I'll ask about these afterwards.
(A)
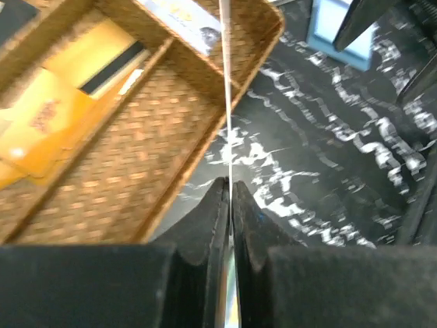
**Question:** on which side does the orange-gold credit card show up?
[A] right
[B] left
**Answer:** [B] left

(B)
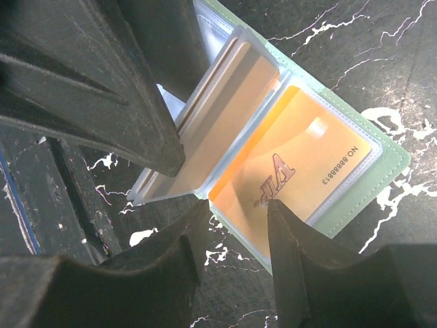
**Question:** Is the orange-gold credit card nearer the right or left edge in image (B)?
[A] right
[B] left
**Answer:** [A] right

